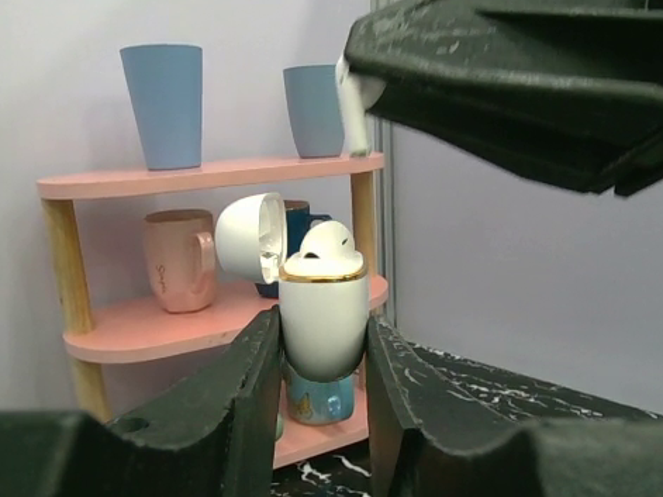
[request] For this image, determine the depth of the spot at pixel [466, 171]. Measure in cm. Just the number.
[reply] 93.5
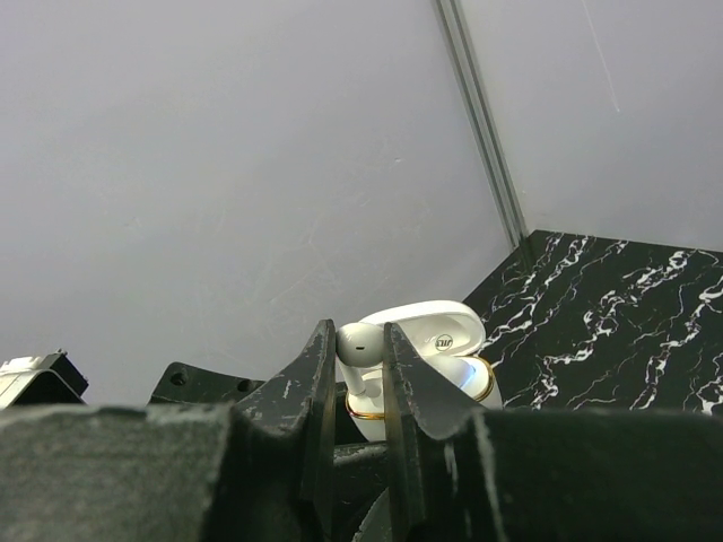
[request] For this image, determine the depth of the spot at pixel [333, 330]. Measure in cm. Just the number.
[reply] 13.8
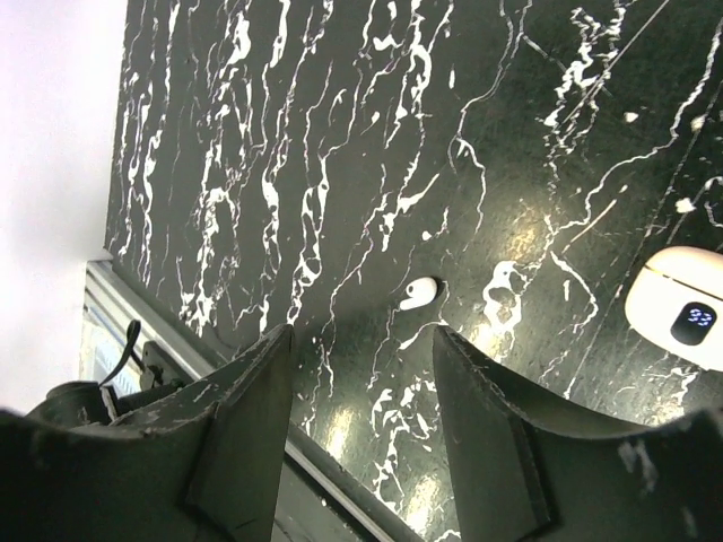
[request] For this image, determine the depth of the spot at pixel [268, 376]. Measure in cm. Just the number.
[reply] 11.0
